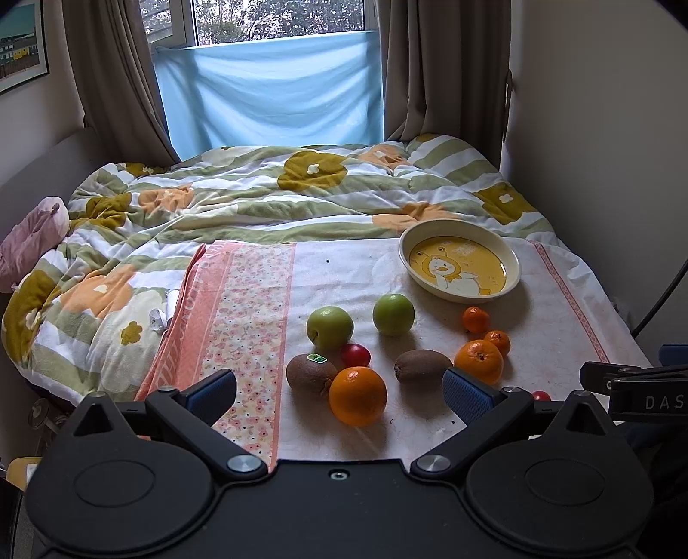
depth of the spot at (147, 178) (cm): 119.7
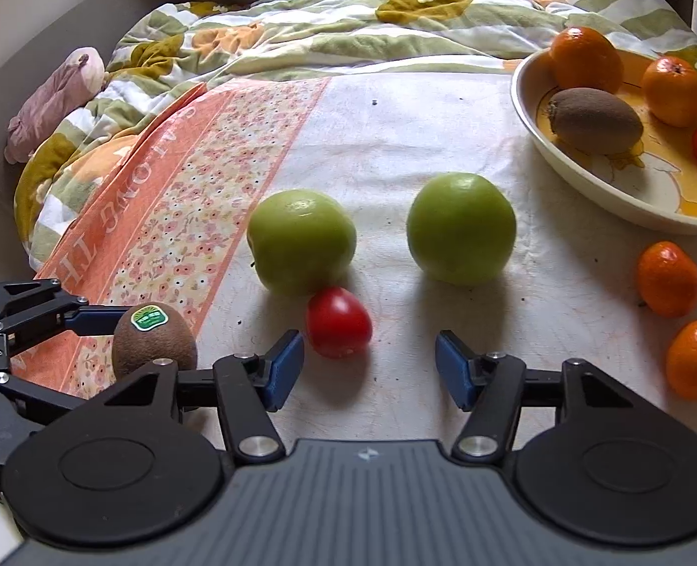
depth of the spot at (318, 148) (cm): 26.7
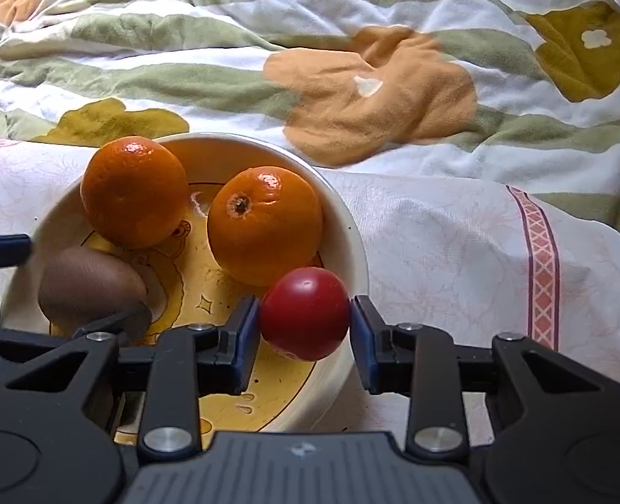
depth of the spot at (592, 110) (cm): 49.1
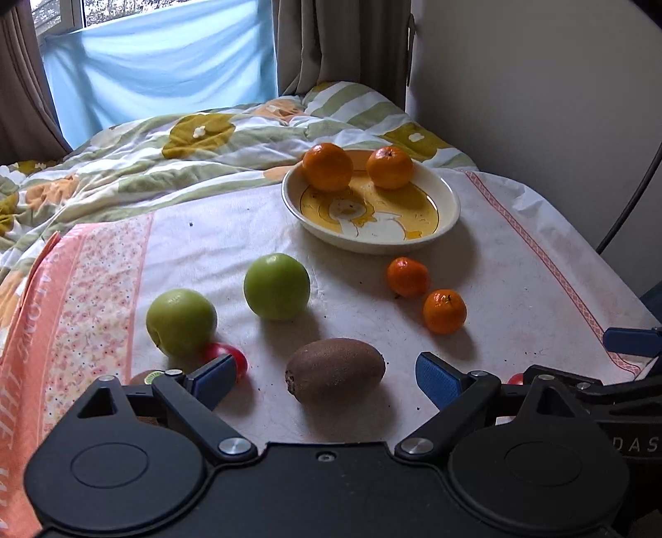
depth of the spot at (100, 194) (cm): 67.6
